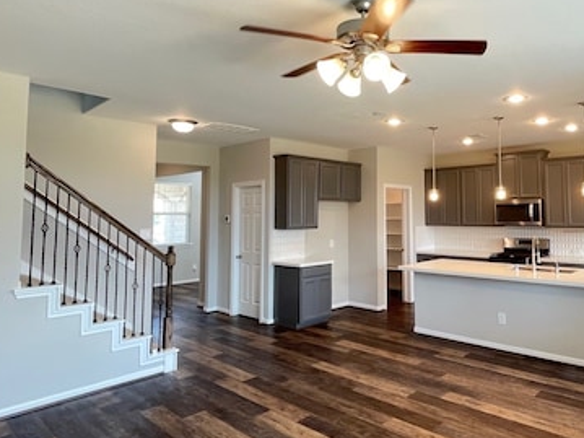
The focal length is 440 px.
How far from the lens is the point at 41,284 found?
431 cm

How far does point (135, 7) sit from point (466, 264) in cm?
478

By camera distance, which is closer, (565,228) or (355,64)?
(355,64)

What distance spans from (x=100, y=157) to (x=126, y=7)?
3307 millimetres

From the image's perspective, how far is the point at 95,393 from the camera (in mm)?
4376

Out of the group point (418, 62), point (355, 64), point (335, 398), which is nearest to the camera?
point (355, 64)

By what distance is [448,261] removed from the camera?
606 centimetres

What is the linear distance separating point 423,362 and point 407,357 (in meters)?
0.22

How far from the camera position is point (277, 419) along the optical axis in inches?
140

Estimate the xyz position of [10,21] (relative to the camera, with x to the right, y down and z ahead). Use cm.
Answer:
(-164, -119, 287)

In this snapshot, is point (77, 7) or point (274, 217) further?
point (274, 217)

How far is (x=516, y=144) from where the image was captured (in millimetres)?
6554

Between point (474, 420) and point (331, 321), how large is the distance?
3.38 metres

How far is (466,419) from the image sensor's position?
130 inches

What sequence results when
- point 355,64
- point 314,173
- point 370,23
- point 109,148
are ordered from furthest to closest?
point 314,173 → point 109,148 → point 355,64 → point 370,23

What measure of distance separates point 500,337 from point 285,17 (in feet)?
13.8

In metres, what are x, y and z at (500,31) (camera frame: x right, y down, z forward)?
(1.30, -1.17, 2.49)

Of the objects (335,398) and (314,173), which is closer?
(335,398)

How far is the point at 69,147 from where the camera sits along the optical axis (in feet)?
17.6

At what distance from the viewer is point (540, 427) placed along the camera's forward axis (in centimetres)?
306

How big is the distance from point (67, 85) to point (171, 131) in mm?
2085

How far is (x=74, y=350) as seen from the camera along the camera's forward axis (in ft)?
14.2

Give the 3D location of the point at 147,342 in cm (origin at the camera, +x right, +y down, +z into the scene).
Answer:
(-135, 119, 472)
